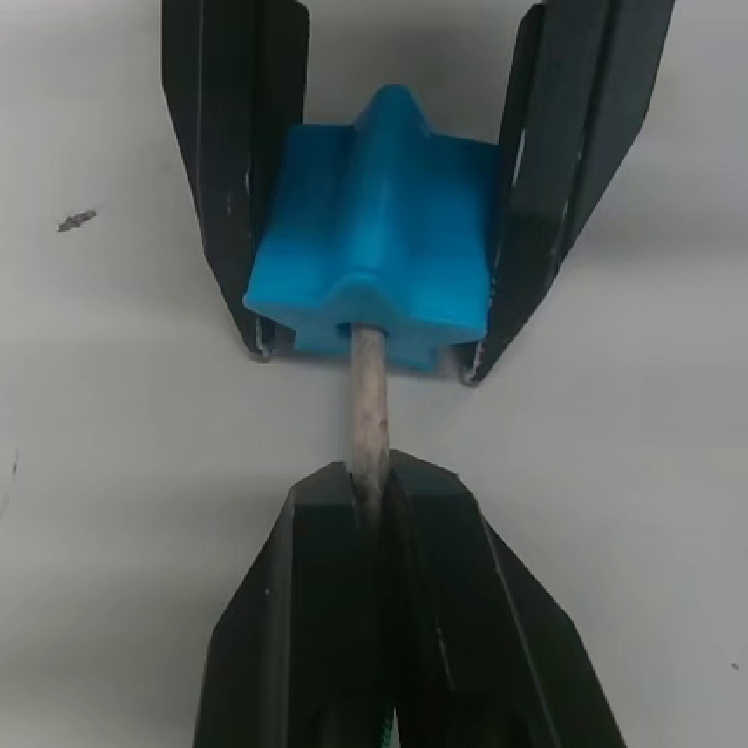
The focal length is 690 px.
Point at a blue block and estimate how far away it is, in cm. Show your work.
Pixel: (380, 222)
Endpoints: (272, 207), (486, 239)
Apparent span = sqrt((486 - 272)^2 + (239 - 207)^2) = 216 px
True span: about 3.0 cm
Depth = focal length * true span / apparent span = 690 * 3.0 / 216 = 9.6 cm
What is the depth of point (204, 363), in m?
0.115
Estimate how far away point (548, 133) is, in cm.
8.2
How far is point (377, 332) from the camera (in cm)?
9.7
